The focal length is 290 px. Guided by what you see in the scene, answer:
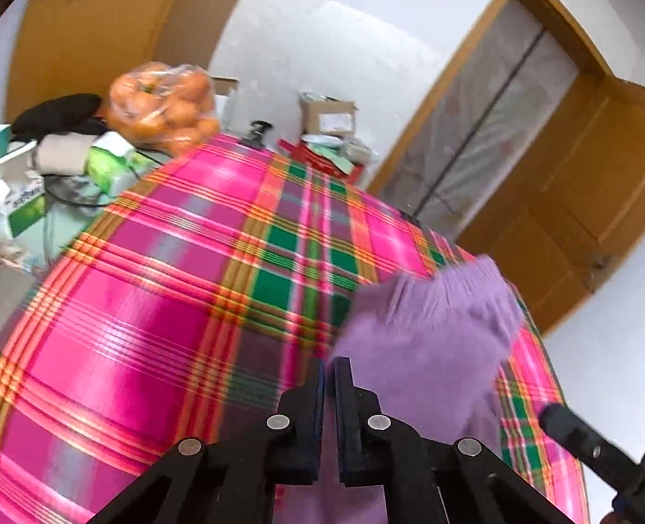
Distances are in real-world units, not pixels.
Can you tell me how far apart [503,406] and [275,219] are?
0.366 meters

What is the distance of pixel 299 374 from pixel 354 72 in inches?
49.71

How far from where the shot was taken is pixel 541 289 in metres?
1.026

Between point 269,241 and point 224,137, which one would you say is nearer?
point 269,241

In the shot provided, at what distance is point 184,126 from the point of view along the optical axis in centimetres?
54.2

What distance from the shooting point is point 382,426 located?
7.1 centimetres

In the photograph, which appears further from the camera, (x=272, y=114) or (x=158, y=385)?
(x=272, y=114)

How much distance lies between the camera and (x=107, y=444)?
0.106m

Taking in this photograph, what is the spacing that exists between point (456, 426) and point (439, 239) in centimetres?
43.6

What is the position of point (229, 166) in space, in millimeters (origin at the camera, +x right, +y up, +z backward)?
(-135, 140, -388)

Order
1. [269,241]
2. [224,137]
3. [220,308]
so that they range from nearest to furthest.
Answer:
[220,308], [269,241], [224,137]

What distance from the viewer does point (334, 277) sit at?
30.7 cm

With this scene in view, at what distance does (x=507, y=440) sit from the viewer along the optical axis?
9.17 inches

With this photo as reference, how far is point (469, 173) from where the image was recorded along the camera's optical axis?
159.5 cm

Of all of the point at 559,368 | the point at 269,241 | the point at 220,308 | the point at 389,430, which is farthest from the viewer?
the point at 559,368

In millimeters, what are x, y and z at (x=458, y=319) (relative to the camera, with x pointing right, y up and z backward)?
(109, -45, -210)

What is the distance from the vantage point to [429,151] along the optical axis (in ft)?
4.997

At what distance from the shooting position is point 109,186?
0.393 metres

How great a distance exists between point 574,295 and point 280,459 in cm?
129.8

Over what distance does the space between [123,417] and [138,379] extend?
2.8 cm

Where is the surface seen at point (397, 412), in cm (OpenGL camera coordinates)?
(4.6, -9.2, -15.7)

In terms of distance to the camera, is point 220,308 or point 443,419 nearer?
point 443,419

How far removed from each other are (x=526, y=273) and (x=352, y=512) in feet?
4.703
